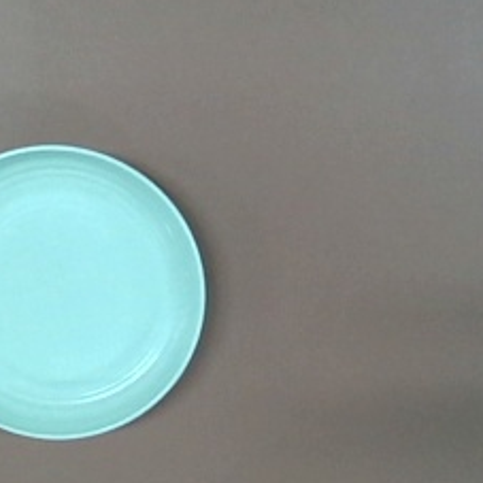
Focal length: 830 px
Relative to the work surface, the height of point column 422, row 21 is 0 centimeters.
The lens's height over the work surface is 56 centimeters.
